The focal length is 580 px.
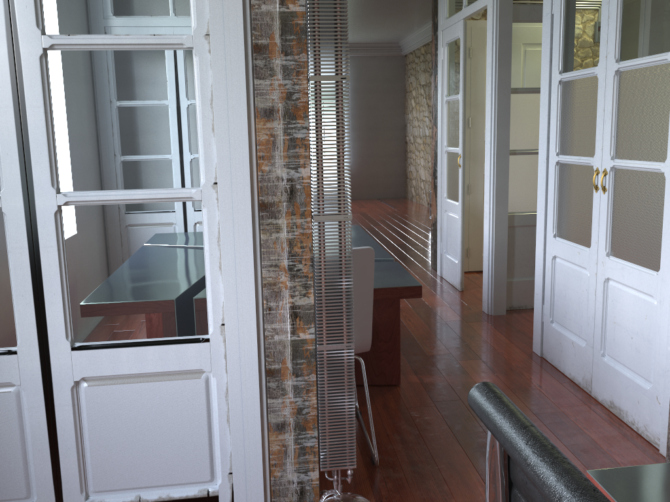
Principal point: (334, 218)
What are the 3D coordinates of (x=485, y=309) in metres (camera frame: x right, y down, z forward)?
(1.10, 0.67, 4.24)

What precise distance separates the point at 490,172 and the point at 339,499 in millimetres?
2856

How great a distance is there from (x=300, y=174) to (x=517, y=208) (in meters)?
2.90

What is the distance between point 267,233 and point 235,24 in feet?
1.96

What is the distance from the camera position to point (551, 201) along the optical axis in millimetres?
3221

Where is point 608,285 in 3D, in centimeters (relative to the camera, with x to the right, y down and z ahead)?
(129, 32, 274)

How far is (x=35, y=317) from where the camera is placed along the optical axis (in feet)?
5.49

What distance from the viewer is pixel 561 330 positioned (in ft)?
10.4

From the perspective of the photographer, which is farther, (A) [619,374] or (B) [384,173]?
(B) [384,173]

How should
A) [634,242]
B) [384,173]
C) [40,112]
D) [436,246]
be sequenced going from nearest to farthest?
[40,112], [634,242], [436,246], [384,173]

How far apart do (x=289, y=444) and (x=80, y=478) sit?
64cm

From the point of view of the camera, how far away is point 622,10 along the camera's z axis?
2.55 meters

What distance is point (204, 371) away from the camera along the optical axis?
1.78m

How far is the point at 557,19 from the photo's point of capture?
10.1 feet

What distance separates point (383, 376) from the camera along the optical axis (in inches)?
120

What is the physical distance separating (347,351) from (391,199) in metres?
9.71

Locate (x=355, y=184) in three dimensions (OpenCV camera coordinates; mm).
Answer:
(411, -678, 11543)

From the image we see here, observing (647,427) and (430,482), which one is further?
(647,427)

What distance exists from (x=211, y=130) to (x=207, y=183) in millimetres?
153

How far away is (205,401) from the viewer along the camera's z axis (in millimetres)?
1785

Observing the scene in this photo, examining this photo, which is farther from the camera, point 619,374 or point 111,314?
point 619,374

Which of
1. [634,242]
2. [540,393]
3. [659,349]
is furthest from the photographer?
[540,393]

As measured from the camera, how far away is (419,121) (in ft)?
34.4
